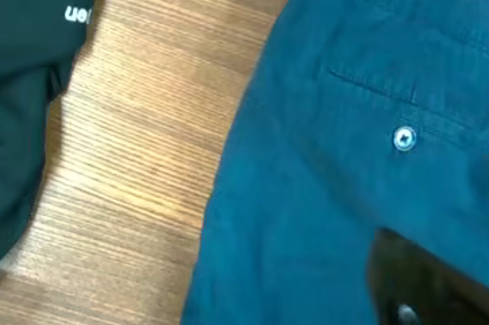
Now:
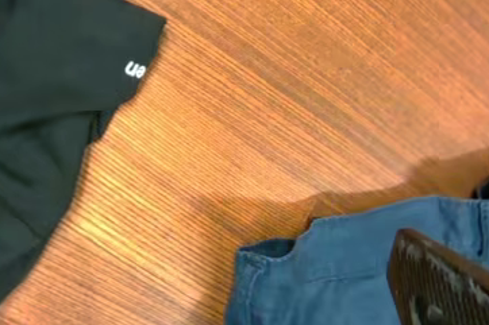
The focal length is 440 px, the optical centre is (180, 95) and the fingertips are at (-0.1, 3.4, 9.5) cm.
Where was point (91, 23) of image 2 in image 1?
out of view
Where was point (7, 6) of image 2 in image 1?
out of view
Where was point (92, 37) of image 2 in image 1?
out of view
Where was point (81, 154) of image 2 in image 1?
[45, 106]
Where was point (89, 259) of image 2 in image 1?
[83, 208]
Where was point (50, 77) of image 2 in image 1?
out of view
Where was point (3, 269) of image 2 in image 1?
out of view
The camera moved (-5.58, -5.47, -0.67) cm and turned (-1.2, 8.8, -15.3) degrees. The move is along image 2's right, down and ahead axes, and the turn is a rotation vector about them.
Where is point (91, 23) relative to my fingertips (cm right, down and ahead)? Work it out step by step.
In image 1: out of view, so can't triangulate
Depth ≈ 23.6 cm
Right of the camera = (x - centre x) · depth / focal length = (91 - 180) · 23.6 / 440 = -4.8 cm
Down from the camera = (y - centre y) · depth / focal length = (23 - 95) · 23.6 / 440 = -3.9 cm
From the fingertips = (right, down, depth) - fingertips = (-4.8, -3.9, 23.6) - (-0.1, 3.4, 9.5) = (-4.7, -7.3, 14.1) cm
Would the fingertips close on that exact spot? no
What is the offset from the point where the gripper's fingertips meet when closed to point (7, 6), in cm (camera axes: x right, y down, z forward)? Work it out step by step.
In image 1: out of view, so can't triangulate
Depth ≈ 22.6 cm
Right of the camera = (x - centre x) · depth / focal length = (7 - 180) · 22.6 / 440 = -8.9 cm
Down from the camera = (y - centre y) · depth / focal length = (6 - 95) · 22.6 / 440 = -4.6 cm
From the fingertips = (right, down, depth) - fingertips = (-8.9, -4.6, 22.6) - (-0.1, 3.4, 9.5) = (-8.8, -8.0, 13.1) cm
Would the fingertips close on that exact spot? no
